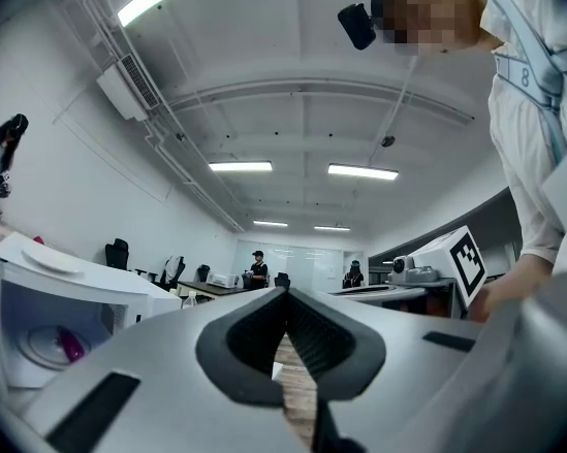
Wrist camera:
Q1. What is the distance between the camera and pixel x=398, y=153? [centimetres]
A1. 256.3 centimetres

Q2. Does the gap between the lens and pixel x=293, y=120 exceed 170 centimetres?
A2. Yes

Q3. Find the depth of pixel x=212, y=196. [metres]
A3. 4.327 metres

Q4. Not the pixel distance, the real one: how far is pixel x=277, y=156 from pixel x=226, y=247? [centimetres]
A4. 417.0 centimetres

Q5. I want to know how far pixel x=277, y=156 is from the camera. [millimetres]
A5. 3355 millimetres

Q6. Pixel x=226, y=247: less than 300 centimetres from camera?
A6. No

